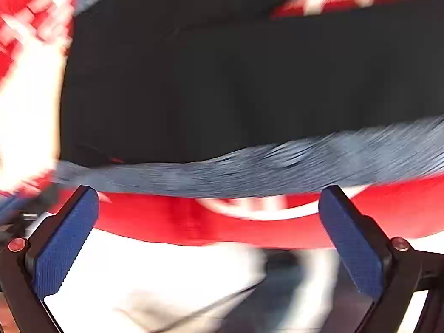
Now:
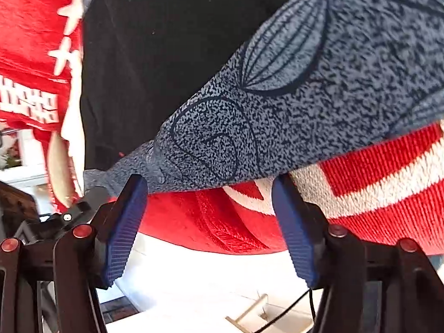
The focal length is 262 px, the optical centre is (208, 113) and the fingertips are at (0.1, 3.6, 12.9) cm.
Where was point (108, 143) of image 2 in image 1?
[94, 145]
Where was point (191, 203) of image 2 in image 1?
[169, 205]
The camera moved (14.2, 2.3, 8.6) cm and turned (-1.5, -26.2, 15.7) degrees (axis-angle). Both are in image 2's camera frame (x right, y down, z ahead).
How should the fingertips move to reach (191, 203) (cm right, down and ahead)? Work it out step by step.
Same point in image 1: (169, 205)
Lens distortion: small
Corrected for the turn = (169, 205) rotated by (1.5, 26.2, -15.7) degrees = (318, 193)
Parallax in x = 318 − 191 = 127 px
Pixels from centre = 318 − 208 = 110 px
Depth = (focal length × move right − pixels from centre × move ahead) / parallax = (262 × 14.2 − 110 × 8.6) / 127 = (3720.4 − 946) / 127 = 2774.4 / 127 = 21.8 cm
Right of the camera ≈ -1.4 cm
Down from the camera ≈ 7.8 cm
Offset = (right, down, depth) − fingertips = (-1.4, 7.8, 21.8) − (0.1, 3.6, 12.9) = (-1.5, 4.2, 8.9) cm
Would closing now pinch that exact spot? no
